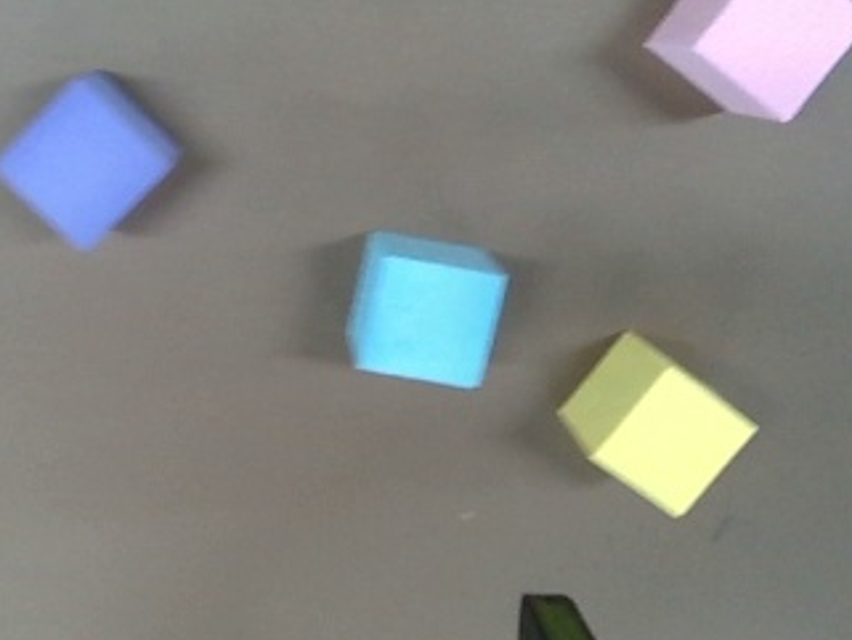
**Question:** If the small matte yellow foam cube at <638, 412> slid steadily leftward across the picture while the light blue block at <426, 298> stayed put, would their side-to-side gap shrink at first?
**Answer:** yes

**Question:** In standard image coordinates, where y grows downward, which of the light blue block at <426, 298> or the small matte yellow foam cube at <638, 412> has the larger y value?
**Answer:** the small matte yellow foam cube

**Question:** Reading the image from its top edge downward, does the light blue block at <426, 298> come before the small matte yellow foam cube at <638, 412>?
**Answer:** yes

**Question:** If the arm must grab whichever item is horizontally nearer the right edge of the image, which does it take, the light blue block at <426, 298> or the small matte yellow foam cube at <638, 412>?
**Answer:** the small matte yellow foam cube

